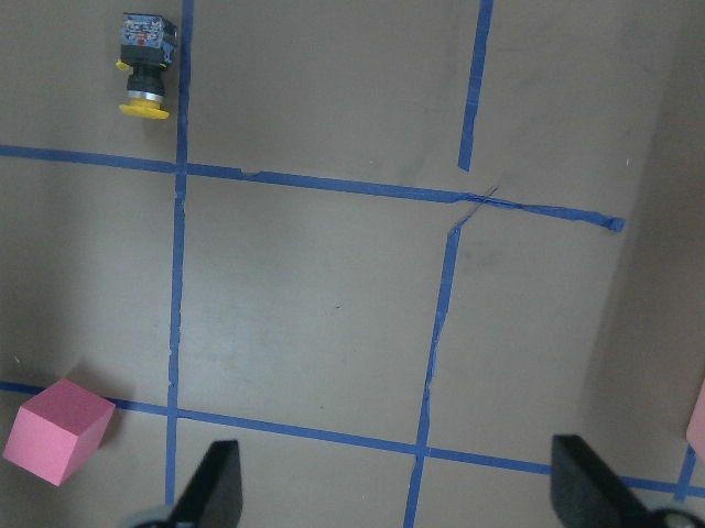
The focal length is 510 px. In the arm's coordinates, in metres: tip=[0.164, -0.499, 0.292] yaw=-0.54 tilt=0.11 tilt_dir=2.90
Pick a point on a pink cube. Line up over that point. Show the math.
Pink cube: at (60, 426)
Where the gripper would land: (406, 285)
Offset right in the picture: about -0.304 m
Offset up in the picture: about -0.113 m
Picture right, in the arm's axes = (cos(yaw), sin(yaw)) = (cos(-0.54), sin(-0.54)) = (0.858, -0.514)
Picture up, in the arm's axes = (-sin(yaw), cos(yaw)) = (0.514, 0.858)
Move = offset right * picture right + offset up * picture up = -0.304 * (0.858, -0.514) + (-0.113) * (0.514, 0.858) = (-0.319, 0.059) m
New position = tip + move = (0.164, -0.499) + (-0.319, 0.059) = (-0.155, -0.440) m
Distance to move = sqrt((-0.319)^2 + 0.059^2) = 0.324 m
Lined up before the move (within 0.02 m)? 0.324 >= 0.02, so no
